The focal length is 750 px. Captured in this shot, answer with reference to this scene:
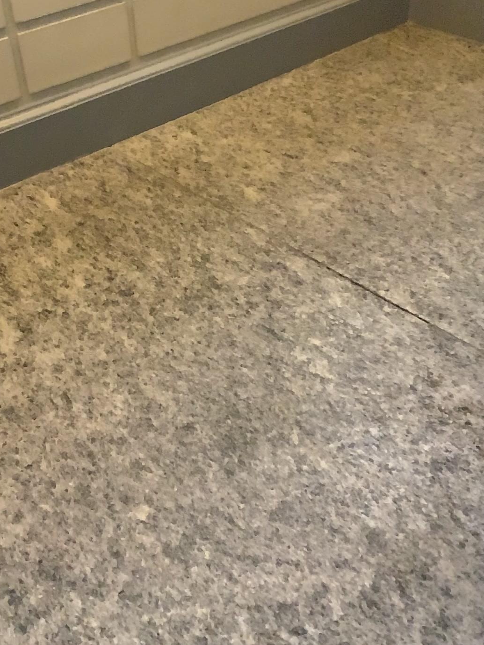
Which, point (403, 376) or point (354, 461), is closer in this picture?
point (354, 461)

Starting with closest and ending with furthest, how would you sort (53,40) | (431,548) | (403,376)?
(431,548), (403,376), (53,40)

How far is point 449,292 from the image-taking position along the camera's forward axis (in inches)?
107

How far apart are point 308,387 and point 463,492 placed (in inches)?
21.9

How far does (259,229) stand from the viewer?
304cm

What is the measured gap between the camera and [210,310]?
2.65m

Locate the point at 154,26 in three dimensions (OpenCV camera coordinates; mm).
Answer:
(-419, -1421, 3528)

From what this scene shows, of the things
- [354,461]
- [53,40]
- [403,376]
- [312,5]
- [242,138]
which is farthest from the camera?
[312,5]

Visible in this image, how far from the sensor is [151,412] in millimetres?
2272

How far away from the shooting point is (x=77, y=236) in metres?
3.00

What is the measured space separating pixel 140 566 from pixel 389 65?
343cm

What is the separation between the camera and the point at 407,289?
2727 mm

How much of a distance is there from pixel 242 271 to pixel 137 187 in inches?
30.9

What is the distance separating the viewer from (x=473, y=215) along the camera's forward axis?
3.09 meters

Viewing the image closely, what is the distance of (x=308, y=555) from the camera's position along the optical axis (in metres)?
1.89

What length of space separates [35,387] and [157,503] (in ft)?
2.01

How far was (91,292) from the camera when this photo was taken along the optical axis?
2721 mm

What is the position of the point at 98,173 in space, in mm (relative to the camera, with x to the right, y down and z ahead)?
(-659, -684, 3385)

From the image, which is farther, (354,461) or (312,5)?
(312,5)

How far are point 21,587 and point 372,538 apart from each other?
886mm

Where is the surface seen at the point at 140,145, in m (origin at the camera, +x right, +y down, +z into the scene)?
(-0.49, -0.86, 3.59)

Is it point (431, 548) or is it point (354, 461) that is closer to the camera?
point (431, 548)

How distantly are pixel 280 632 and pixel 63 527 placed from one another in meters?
0.62
